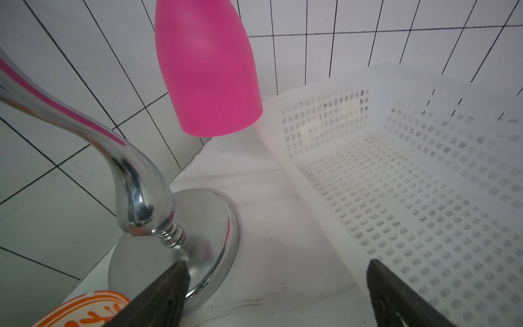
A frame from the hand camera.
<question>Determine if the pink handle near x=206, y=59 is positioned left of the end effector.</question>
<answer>yes</answer>
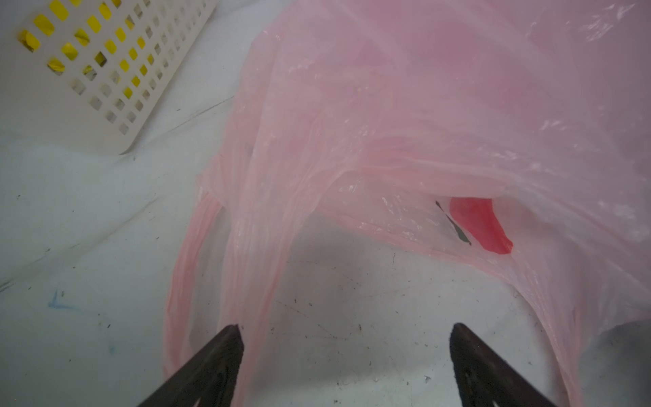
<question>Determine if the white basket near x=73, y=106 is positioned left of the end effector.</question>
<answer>yes</answer>
